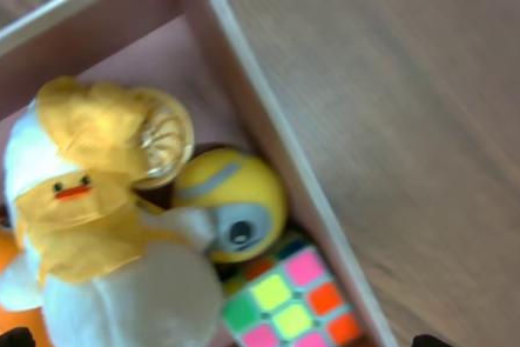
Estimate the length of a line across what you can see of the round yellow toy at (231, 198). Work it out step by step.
Actual size ≈ 5.3 cm
Endpoints: (200, 155), (266, 247)
Size in pixels = √((266 - 200)² + (247 - 155)²) = 113 px
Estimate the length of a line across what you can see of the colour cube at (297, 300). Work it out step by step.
Actual size ≈ 5.5 cm
Endpoints: (236, 339), (333, 279)
Size in pixels = √((333 - 236)² + (339 - 279)²) = 114 px
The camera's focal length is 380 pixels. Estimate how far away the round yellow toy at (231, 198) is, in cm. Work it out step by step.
Depth = focal length · actual size / size in pixels = 380 · 5.3 / 113 = 17.8 cm
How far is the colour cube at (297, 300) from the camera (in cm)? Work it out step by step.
Depth = focal length · actual size / size in pixels = 380 · 5.5 / 114 = 18.3 cm
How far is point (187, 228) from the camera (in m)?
0.164
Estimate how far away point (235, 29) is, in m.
0.129
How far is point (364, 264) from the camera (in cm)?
24.9
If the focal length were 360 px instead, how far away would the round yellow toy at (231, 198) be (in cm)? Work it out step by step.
Depth = focal length · actual size / size in pixels = 360 · 5.3 / 113 = 16.9 cm
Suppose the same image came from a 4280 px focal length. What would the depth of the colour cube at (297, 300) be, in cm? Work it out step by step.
Depth = focal length · actual size / size in pixels = 4280 · 5.5 / 114 = 206.5 cm
